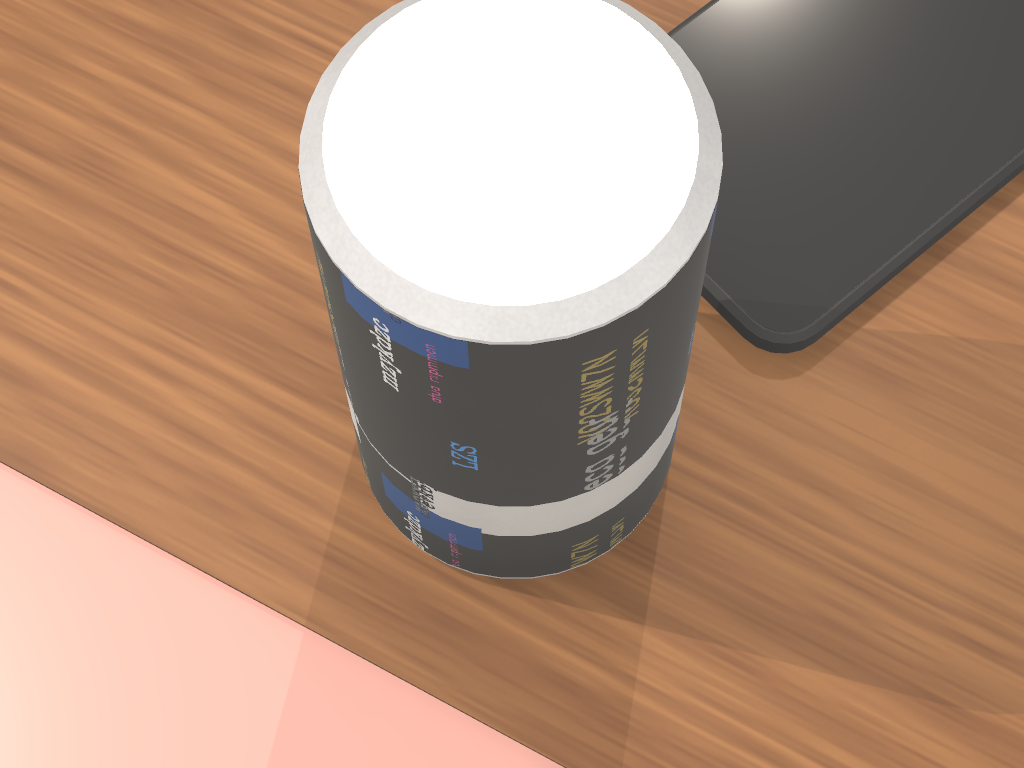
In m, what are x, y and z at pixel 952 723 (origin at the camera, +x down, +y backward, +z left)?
(0.067, -0.380, -0.087)

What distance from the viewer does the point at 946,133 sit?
0.425 metres

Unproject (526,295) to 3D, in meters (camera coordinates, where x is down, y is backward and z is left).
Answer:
(-0.013, -0.283, -0.002)

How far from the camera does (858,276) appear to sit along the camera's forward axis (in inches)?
16.17

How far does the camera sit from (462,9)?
0.303 metres

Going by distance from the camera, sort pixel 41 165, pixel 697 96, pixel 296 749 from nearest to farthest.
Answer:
pixel 697 96, pixel 296 749, pixel 41 165

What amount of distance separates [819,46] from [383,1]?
0.102m

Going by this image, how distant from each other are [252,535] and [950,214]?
0.166 metres

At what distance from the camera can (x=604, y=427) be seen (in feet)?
1.065

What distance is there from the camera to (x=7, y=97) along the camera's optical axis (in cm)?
44.1

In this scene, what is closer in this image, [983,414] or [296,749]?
[296,749]

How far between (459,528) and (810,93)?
13.6 centimetres

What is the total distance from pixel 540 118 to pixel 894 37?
0.548ft

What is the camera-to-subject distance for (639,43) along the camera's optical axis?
0.300 m

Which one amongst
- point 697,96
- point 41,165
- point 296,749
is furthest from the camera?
point 41,165

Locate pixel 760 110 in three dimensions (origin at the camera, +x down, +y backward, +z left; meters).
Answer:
(-0.061, -0.428, -0.056)

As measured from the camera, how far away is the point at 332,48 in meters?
0.445

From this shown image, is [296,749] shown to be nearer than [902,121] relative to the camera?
Yes

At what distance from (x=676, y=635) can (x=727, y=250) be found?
85 millimetres

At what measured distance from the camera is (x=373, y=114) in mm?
296

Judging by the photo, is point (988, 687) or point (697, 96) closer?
point (697, 96)

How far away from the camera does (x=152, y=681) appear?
0.386 m

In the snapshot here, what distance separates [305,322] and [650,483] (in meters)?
0.089
